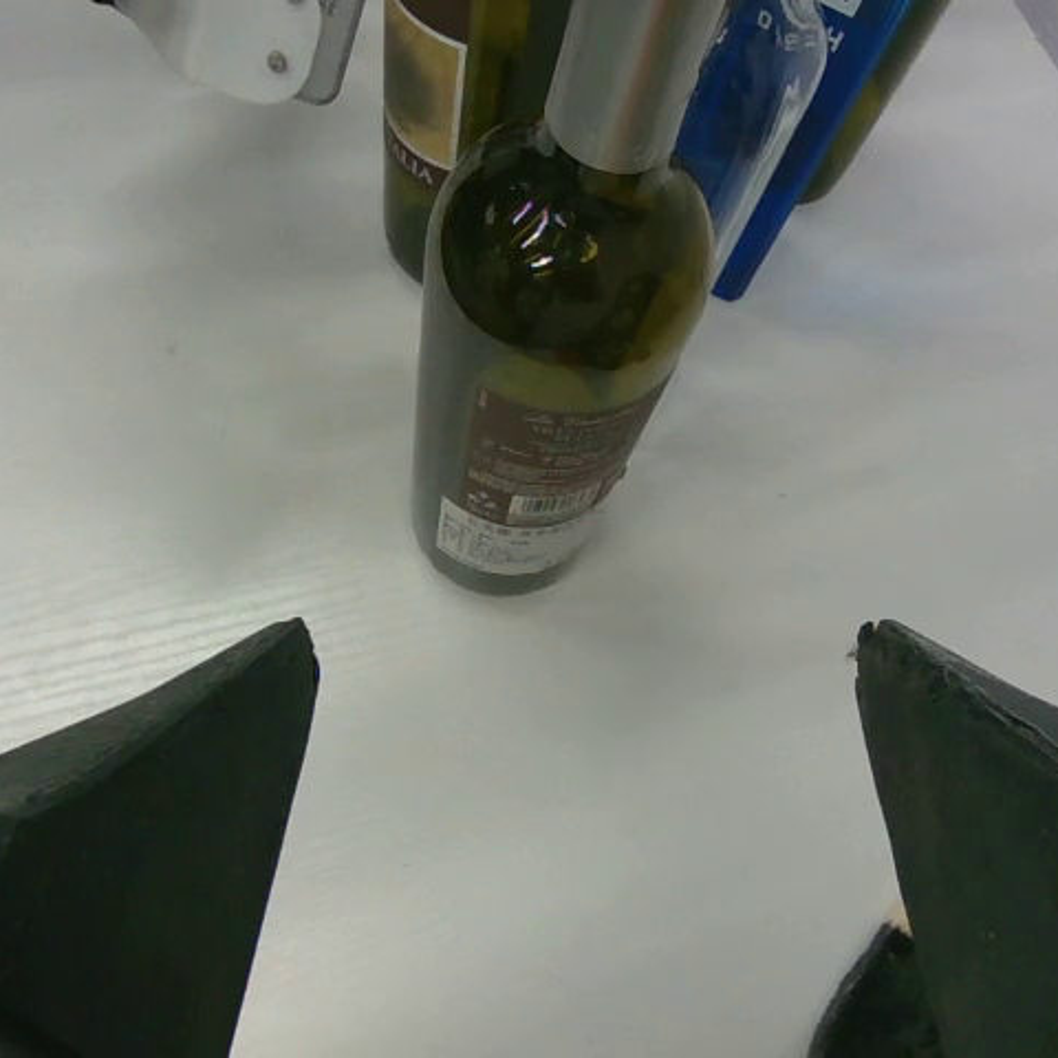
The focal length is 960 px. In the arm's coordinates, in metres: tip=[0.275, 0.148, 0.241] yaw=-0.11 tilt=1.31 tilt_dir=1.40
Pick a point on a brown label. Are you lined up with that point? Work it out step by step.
Brown label: at (424, 142)
Going straight down, the gripper lands at: (448, 819)
Offset right in the image ~ -0.033 m
Offset up in the image ~ 0.235 m
Image right, in the arm's axes = (cos(yaw), sin(yaw)) = (cos(-0.11), sin(-0.11)) = (0.994, -0.110)
Image up, in the arm's axes = (-sin(yaw), cos(yaw)) = (0.110, 0.994)
Move = offset right * image right + offset up * image up = -0.033 * (0.994, -0.110) + 0.235 * (0.110, 0.994) = (-0.007, 0.237) m
Goal = tip + move = (0.275, 0.148) + (-0.007, 0.237) = (0.268, 0.385) m
Distance to move = sqrt((-0.007)**2 + 0.237**2) = 0.237 m
Lined up (within 0.02 m)? 0.237 >= 0.02, so no
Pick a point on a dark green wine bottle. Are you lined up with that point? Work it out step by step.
Dark green wine bottle: at (470, 49)
Going straight down, the gripper lands at: (448, 819)
Offset right in the image ~ -0.020 m, after correcting for the viewing angle (in raw pixels, the point is right of the landing spot)
Offset up in the image ~ 0.229 m
Image right, in the arm's axes = (cos(yaw), sin(yaw)) = (cos(-0.11), sin(-0.11)) = (0.994, -0.110)
Image up, in the arm's axes = (-sin(yaw), cos(yaw)) = (0.110, 0.994)
Move = offset right * image right + offset up * image up = -0.020 * (0.994, -0.110) + 0.229 * (0.110, 0.994) = (0.005, 0.230) m
Goal = tip + move = (0.275, 0.148) + (0.005, 0.230) = (0.280, 0.378) m
Distance to move = sqrt(0.005**2 + 0.230**2) = 0.230 m
Lined up (within 0.02 m)? 0.230 >= 0.02, so no
